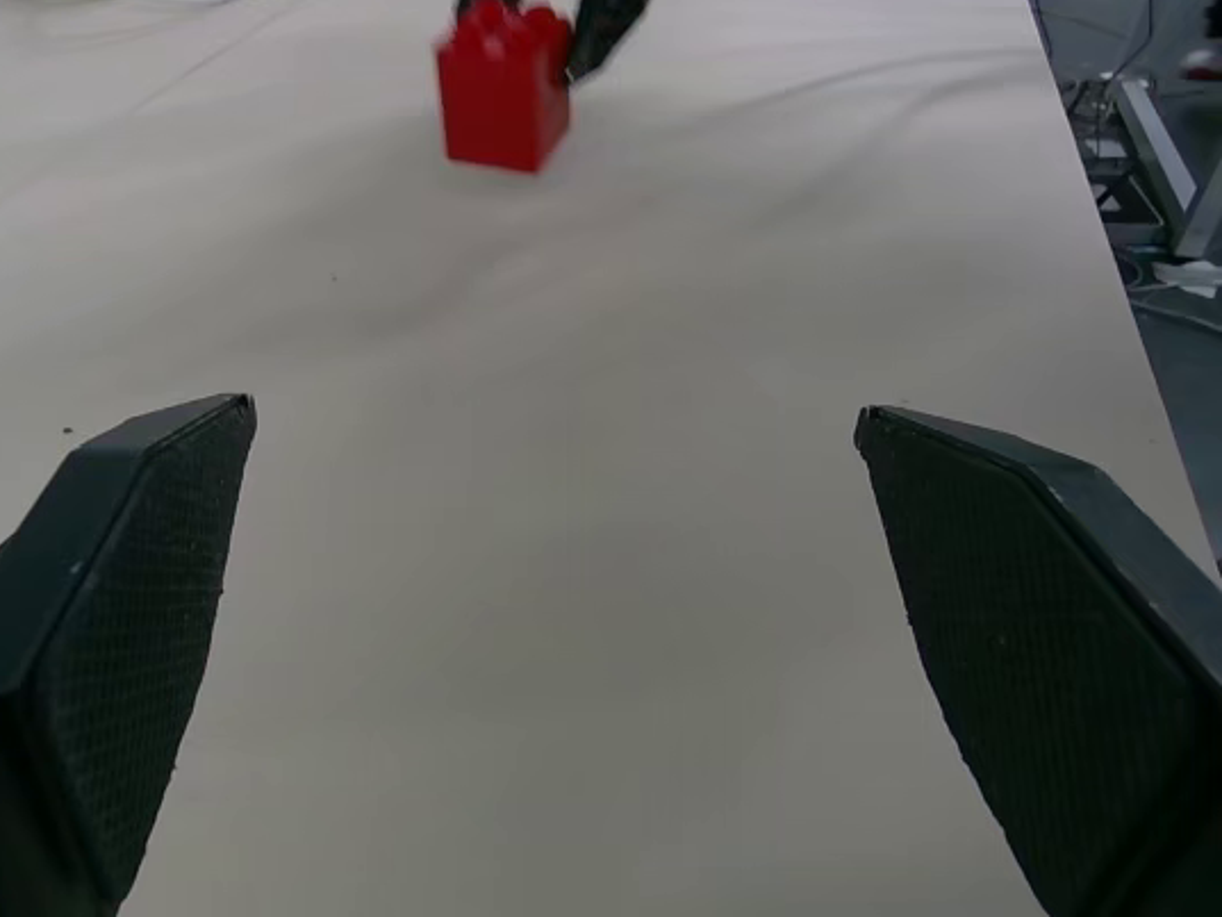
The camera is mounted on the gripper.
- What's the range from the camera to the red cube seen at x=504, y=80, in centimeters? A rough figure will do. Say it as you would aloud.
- thirty-three centimetres
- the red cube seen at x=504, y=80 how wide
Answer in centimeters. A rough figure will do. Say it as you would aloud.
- five centimetres
